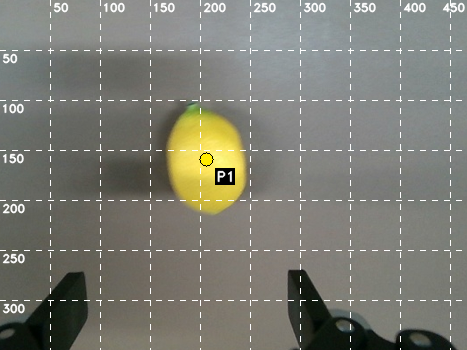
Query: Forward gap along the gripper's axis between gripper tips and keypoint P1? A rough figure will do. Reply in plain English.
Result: Keypoint P1 is 10 centimetres ahead.
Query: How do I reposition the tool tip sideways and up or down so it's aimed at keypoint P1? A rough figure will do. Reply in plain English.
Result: Approximately 1 centimetre to the right and 4 centimetres up.
